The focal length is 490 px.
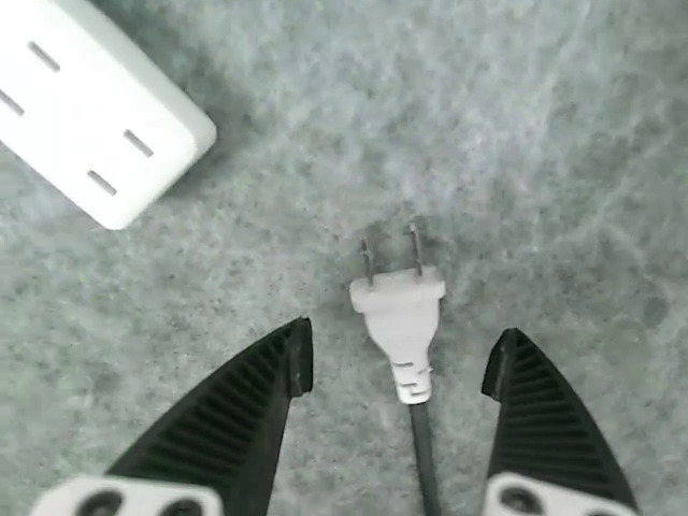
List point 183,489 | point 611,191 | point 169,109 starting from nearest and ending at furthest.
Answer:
point 183,489 < point 169,109 < point 611,191

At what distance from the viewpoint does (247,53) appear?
0.113 m

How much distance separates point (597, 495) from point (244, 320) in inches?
3.74

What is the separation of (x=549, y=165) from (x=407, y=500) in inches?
4.65

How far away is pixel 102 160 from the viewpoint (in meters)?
0.105

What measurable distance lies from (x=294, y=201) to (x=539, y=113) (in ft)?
0.209

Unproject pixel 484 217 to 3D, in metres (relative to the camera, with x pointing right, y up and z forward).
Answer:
(0.038, 0.009, 0.127)

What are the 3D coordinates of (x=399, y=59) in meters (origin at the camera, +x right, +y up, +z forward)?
(0.014, 0.045, 0.113)

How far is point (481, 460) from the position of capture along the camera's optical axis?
15.9 cm

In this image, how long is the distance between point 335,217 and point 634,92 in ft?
0.252

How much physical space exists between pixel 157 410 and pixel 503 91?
0.443 ft

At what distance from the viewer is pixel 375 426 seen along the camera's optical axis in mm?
155

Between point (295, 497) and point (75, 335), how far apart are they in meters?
0.088

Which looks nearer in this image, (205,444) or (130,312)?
(205,444)

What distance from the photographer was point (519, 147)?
0.120 meters

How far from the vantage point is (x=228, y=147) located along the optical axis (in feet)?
0.399

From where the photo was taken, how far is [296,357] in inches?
4.49

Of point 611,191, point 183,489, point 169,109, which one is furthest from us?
point 611,191

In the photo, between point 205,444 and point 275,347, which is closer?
point 205,444

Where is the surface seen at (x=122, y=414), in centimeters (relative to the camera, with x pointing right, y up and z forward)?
(-6.8, -5.1, 15.4)

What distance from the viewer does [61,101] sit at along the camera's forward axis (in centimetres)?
10.1

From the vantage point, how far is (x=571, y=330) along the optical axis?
0.457 ft

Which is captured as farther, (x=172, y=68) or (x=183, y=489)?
(x=172, y=68)
